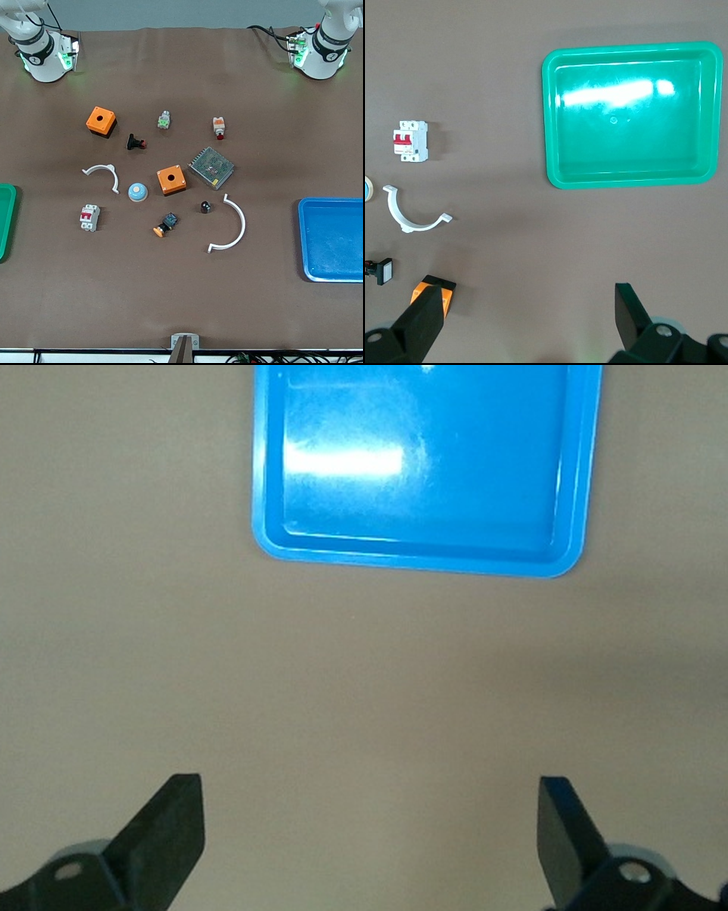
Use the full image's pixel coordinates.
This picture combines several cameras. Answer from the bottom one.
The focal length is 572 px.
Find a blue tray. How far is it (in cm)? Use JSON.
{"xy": [424, 439], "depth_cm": 58.1}
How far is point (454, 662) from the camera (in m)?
0.615
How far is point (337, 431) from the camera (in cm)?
58.7
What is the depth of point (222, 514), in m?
0.609
